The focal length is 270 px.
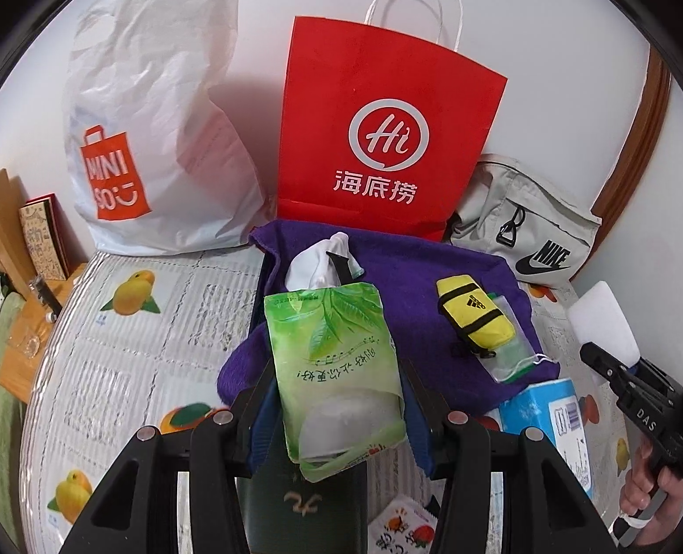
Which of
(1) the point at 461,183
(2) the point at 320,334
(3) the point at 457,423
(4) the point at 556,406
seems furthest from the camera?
(1) the point at 461,183

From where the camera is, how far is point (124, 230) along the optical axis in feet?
0.731

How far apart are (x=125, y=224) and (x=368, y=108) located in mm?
276

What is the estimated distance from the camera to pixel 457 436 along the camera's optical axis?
6.5 centimetres

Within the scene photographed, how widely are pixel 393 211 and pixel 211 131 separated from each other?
0.227 meters

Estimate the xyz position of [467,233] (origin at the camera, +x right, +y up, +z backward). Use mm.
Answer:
(194, 70, -382)

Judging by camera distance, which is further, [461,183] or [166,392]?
[461,183]

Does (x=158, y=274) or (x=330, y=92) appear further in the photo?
(x=158, y=274)

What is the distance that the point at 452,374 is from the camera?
0.251 m

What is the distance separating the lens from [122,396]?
0.167 metres

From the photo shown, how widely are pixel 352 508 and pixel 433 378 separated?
161mm

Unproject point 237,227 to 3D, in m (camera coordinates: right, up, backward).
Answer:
(-0.120, 0.059, -0.294)

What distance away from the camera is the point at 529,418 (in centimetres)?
18.2

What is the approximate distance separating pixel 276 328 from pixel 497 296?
0.322m

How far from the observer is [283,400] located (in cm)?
9.4

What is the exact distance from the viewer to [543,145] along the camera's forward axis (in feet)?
1.181

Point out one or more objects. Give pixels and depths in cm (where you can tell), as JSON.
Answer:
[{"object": "purple towel", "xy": [432, 282], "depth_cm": 33.9}, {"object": "white Miniso bag", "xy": [155, 137], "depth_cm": 15.9}, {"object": "snack packet", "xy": [401, 533]}, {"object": "yellow pouch", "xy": [474, 315], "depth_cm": 27.2}, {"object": "green tissue pack", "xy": [335, 370], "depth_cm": 10.0}, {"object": "red paper bag", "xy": [384, 133], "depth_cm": 25.3}]

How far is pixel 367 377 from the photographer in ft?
0.329
